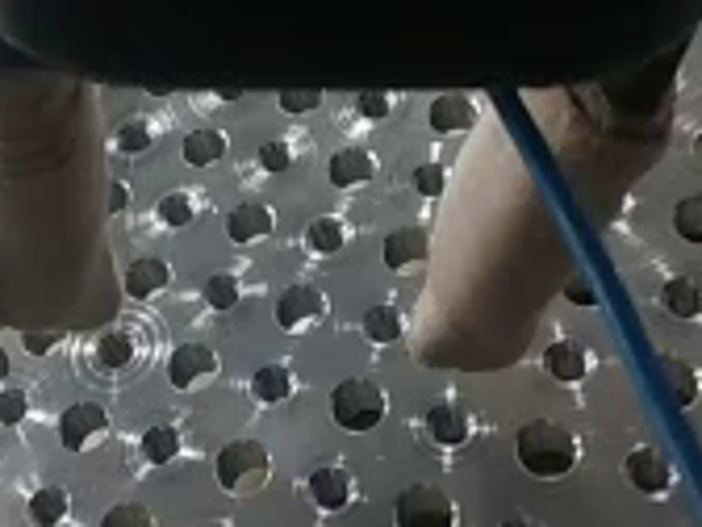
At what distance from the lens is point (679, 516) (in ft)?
0.588

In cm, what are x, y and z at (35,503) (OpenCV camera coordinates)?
(-4.9, 3.7, 19.5)

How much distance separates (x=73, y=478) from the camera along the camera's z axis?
19.6cm

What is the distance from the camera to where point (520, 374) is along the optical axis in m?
0.194

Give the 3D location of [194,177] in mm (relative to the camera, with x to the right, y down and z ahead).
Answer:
(-28, -15, 223)

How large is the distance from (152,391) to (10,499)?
1.09 inches

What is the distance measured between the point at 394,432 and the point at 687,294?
0.048 meters

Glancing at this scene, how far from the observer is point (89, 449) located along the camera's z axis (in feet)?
0.651

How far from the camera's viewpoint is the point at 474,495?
0.185 meters

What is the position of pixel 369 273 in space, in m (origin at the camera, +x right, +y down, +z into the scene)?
(0.003, 0.002, 0.207)

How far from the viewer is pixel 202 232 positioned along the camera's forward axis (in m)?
0.217

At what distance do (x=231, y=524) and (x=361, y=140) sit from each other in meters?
0.071

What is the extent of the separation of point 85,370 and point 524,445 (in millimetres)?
71

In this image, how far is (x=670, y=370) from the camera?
190 mm

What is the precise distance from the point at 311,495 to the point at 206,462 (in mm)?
17

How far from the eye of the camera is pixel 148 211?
0.726 feet

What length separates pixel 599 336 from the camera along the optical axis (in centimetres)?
19.4
